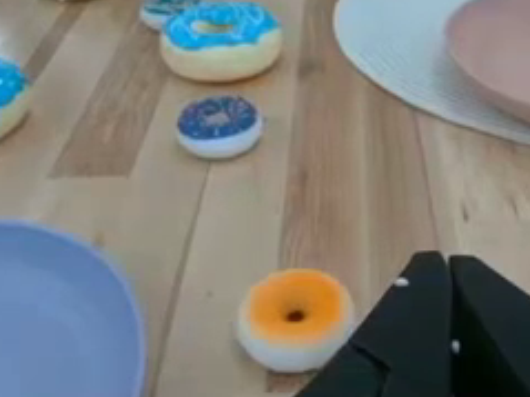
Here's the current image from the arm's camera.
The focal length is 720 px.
(1) I'm about to grab the blue-iced donut at (220,120). How wide is it?
Solution: 48mm
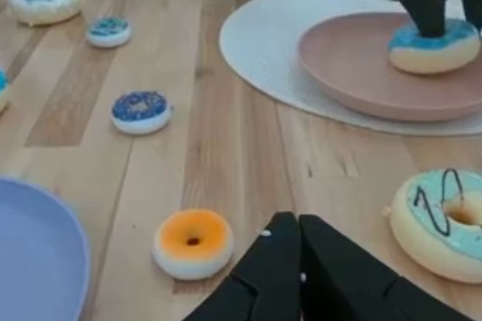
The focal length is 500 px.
(2) I'm about to grab the small orange-iced donut. How wide is it?
Solution: 47mm
